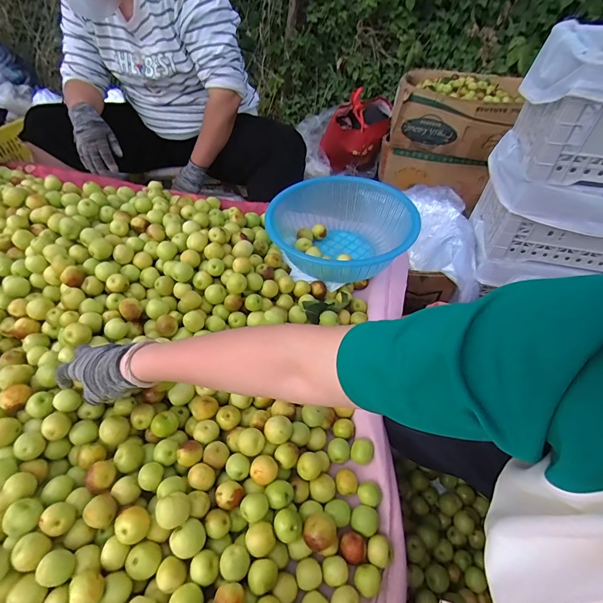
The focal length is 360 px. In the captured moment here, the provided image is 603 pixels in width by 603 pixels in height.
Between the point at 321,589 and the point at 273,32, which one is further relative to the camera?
the point at 273,32

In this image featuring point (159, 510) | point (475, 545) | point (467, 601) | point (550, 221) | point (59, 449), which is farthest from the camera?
point (550, 221)

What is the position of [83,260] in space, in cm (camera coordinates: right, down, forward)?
(-37.5, -7.1, 62.4)

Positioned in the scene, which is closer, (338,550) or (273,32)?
(338,550)

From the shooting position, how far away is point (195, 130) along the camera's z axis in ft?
3.56

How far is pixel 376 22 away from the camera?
182.1cm

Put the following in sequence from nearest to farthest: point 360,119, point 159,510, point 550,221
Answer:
point 159,510, point 550,221, point 360,119

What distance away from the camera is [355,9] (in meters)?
1.74

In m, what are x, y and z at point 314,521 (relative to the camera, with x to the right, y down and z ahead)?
(0.015, 0.255, 0.420)

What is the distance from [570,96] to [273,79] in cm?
152.4

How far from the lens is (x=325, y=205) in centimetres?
80.4

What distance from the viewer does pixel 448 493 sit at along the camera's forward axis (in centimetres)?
64.9

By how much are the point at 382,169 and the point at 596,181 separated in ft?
3.17

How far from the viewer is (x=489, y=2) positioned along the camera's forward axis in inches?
69.90

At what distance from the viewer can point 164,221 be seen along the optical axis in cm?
68.8

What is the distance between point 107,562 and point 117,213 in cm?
55.3

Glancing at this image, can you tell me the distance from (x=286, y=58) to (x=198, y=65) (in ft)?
3.90

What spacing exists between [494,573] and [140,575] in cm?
34.5

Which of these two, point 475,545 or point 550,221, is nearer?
point 475,545

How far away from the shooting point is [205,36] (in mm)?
878

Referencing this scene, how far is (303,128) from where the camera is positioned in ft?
5.83

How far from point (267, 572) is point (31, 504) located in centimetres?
26.7

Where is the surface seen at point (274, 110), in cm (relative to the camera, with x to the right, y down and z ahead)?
(-15.3, -107.2, 203.2)
